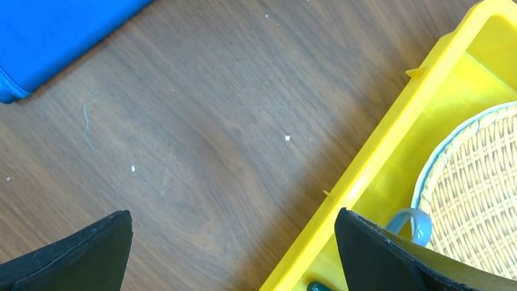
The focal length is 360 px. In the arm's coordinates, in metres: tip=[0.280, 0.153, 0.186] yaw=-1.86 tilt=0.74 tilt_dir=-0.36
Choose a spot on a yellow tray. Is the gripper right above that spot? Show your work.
Yellow tray: at (468, 75)
Spot straight below the gripper: (223, 167)
Offset right in the picture ≈ 0.221 m
Offset up in the picture ≈ 0.082 m
Picture right, in the arm's axes = (cos(yaw), sin(yaw)) = (cos(-1.86), sin(-1.86)) = (-0.285, -0.958)
Picture up, in the arm's axes = (-sin(yaw), cos(yaw)) = (0.958, -0.285)
Move = offset right * picture right + offset up * picture up = 0.221 * (-0.285, -0.958) + 0.082 * (0.958, -0.285) = (0.016, -0.235) m
Goal = tip + move = (0.280, 0.153) + (0.016, -0.235) = (0.296, -0.082) m
Length of the move = sqrt(0.016^2 + (-0.235)^2) = 0.236 m
Lined up (within 0.02 m)? 0.236 >= 0.02, so no
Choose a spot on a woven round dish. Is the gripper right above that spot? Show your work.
Woven round dish: at (468, 184)
Spot straight below the gripper: (223, 167)
Offset right in the picture ≈ 0.206 m
Offset up in the picture ≈ -0.012 m
Picture right, in the arm's axes = (cos(yaw), sin(yaw)) = (cos(-1.86), sin(-1.86)) = (-0.285, -0.958)
Picture up, in the arm's axes = (-sin(yaw), cos(yaw)) = (0.958, -0.285)
Move = offset right * picture right + offset up * picture up = 0.206 * (-0.285, -0.958) + (-0.012) * (0.958, -0.285) = (-0.070, -0.194) m
Goal = tip + move = (0.280, 0.153) + (-0.070, -0.194) = (0.210, -0.041) m
Length of the move = sqrt((-0.070)^2 + (-0.194)^2) = 0.206 m
Lined up (within 0.02 m)? 0.206 >= 0.02, so no
